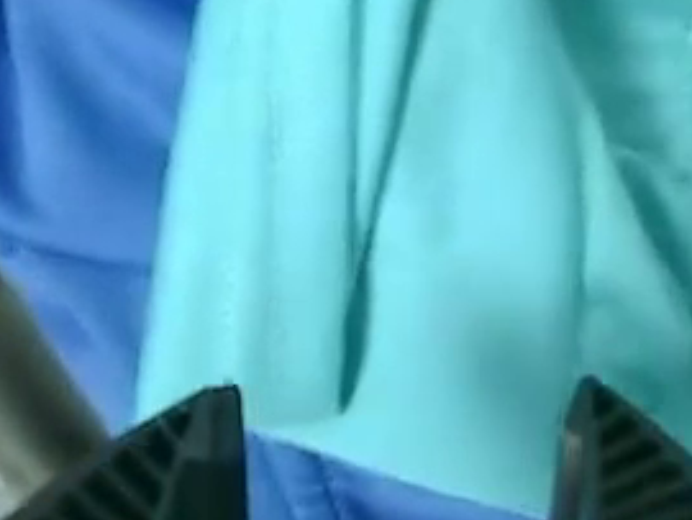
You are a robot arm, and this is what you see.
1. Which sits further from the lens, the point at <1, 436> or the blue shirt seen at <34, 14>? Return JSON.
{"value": "point at <1, 436>"}
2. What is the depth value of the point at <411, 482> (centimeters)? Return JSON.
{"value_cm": 17}
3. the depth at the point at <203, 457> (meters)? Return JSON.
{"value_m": 0.12}
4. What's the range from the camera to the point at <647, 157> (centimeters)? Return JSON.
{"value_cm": 18}
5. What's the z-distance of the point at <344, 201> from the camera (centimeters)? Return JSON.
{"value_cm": 16}
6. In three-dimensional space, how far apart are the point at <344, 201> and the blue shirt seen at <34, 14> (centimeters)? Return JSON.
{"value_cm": 6}
